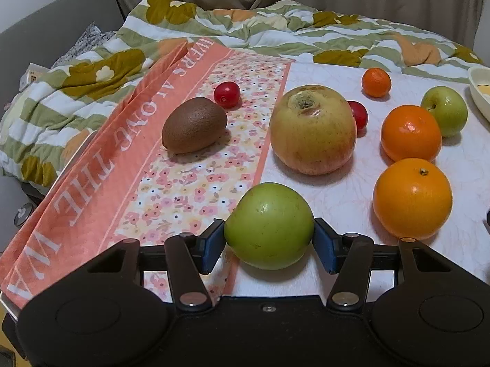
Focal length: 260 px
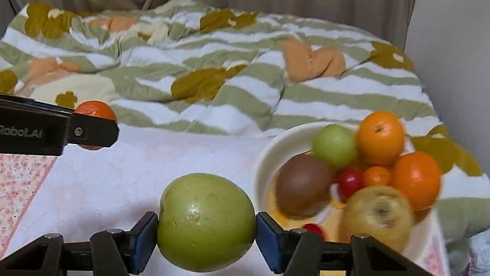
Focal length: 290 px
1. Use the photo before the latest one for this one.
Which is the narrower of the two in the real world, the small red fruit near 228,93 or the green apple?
small red fruit
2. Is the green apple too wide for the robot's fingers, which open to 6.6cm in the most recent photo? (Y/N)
N.
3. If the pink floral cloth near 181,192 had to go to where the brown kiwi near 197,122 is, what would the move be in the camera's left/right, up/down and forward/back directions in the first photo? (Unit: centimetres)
right: 1.0 / up: 6.0 / forward: 1.2
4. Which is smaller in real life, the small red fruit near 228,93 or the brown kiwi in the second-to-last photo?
small red fruit
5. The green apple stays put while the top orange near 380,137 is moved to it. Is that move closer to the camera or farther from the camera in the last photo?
closer
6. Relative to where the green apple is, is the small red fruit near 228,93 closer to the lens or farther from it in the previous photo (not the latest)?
farther
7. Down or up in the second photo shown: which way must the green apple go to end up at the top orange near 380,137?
up
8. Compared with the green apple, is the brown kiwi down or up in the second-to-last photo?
up
